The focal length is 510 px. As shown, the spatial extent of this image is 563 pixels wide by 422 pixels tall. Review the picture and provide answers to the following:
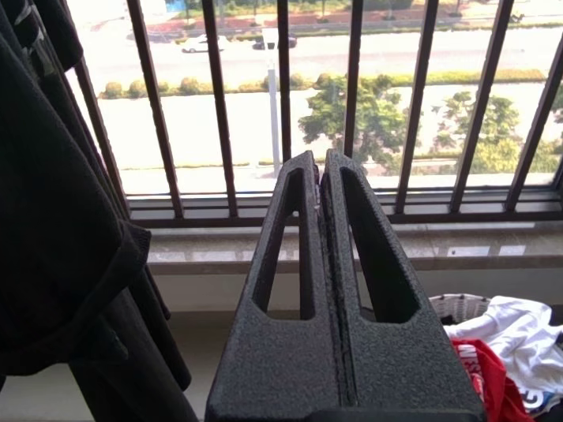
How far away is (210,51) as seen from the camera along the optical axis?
2.966 feet

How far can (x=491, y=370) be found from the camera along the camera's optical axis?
79.2 cm

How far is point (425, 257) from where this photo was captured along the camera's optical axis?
1142 mm

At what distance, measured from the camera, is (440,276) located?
3.911ft

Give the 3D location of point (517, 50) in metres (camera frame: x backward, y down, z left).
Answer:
(-0.932, -0.295, -0.430)

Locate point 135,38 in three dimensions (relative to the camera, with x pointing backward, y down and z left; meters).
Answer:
(-0.893, -0.307, 0.260)

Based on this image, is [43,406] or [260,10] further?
[43,406]

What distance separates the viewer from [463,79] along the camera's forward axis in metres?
0.973

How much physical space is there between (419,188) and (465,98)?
251 millimetres

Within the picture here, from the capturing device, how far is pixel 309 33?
2.958 feet

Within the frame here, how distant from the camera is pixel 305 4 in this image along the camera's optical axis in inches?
33.98

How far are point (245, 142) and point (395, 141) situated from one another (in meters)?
0.316

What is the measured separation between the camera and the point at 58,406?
1.211 m

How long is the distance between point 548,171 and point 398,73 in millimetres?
482

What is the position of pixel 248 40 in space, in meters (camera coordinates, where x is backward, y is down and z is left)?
(-0.912, -0.307, 0.061)

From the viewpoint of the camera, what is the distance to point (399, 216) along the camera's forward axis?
1.160 metres

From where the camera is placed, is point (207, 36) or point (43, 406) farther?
point (43, 406)

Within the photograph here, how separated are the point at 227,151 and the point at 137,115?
19.5cm

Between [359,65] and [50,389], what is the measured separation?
1.034 meters

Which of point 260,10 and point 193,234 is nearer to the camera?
point 260,10

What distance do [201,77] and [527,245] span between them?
2.612 feet
